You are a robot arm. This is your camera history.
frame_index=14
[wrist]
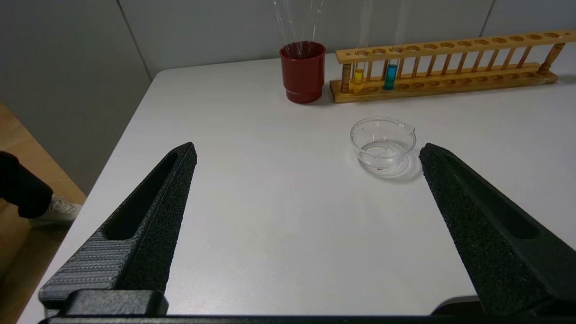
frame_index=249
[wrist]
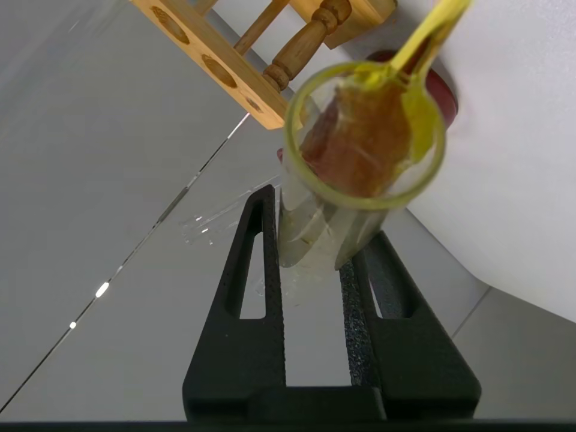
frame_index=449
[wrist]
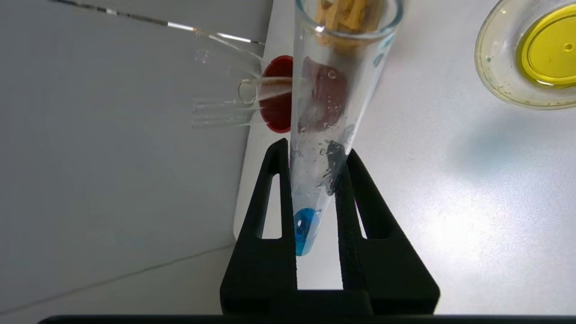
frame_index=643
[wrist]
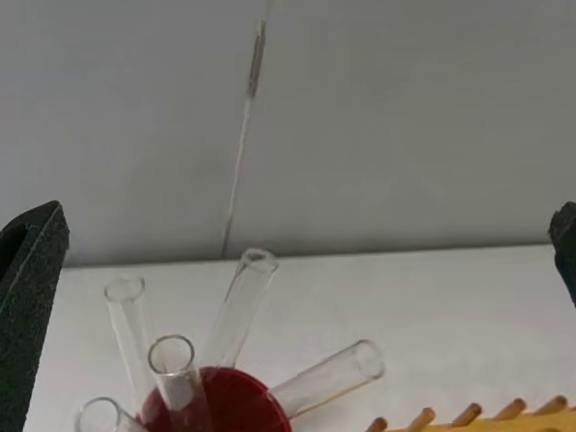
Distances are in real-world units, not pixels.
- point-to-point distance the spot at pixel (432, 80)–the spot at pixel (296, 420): 0.242 m
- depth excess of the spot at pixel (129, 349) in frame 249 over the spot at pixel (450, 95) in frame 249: 0.190 m
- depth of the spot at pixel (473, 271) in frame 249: 0.528 m
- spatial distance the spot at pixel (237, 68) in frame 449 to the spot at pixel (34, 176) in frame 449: 0.314 m
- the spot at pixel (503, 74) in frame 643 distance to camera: 0.415 m
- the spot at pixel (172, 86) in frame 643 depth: 0.371 m
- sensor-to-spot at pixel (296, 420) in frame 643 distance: 0.420 m
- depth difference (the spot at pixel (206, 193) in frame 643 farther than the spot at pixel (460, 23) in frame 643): 0.069 m
